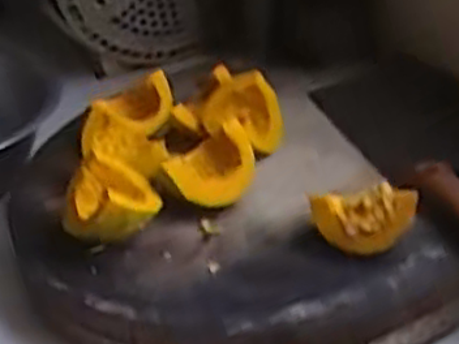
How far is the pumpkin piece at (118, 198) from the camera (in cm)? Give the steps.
Endpoints: (64, 204), (162, 204)
Real size ≈ 6.9 cm
Size in pixels = 162 - 64 = 98 px
Focal length ≈ 850 px
Distance from the camera = focal length × real size / size in pixels = 850 × 6.9 / 98 = 59.8 cm
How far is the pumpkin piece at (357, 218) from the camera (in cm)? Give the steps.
Endpoints: (311, 218), (418, 196)
Real size ≈ 7.1 cm
Size in pixels = √((418 - 311)² + (218 - 196)²) = 109 px
Distance from the camera = focal length × real size / size in pixels = 850 × 7.1 / 109 = 55.4 cm
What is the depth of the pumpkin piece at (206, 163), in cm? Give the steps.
Endpoints: (173, 191), (250, 142)
Real size ≈ 6.8 cm
Size in pixels = √((250 - 173)² + (191 - 142)²) = 91 px
Distance from the camera = focal length × real size / size in pixels = 850 × 6.8 / 91 = 63.5 cm
